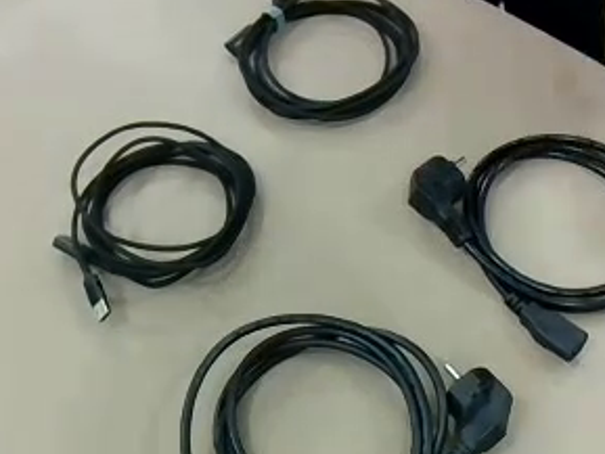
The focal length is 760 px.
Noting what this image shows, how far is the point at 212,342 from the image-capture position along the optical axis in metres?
0.500

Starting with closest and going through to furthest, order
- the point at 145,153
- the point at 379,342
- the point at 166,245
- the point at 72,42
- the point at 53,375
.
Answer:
1. the point at 379,342
2. the point at 53,375
3. the point at 166,245
4. the point at 145,153
5. the point at 72,42

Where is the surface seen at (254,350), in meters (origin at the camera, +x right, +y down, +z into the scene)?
(-0.031, 0.078, 0.475)

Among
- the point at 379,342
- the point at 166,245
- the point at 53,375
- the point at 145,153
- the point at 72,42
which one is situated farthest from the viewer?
the point at 72,42

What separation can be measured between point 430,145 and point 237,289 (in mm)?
187

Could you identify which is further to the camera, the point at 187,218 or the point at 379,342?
the point at 187,218

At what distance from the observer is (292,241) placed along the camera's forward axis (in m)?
0.539

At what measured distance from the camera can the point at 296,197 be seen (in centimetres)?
56.0

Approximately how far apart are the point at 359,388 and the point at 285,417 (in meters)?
0.051

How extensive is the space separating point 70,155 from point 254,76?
16.5 centimetres

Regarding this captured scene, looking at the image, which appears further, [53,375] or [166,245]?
[166,245]

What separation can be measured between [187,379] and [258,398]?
0.165ft

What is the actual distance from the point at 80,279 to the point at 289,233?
158 mm

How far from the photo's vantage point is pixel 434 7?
0.667 meters

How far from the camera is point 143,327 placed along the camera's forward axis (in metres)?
0.512

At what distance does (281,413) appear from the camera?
1.533 feet

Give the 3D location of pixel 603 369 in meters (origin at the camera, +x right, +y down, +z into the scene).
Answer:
(0.199, 0.089, 0.462)

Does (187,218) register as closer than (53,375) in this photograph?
No

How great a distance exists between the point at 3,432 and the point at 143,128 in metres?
0.271

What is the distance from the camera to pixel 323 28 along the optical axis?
664 millimetres

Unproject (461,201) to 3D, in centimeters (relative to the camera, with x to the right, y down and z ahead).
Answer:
(11.2, -1.9, 52.4)

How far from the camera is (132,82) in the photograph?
2.129 feet

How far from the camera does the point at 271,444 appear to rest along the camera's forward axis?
456mm
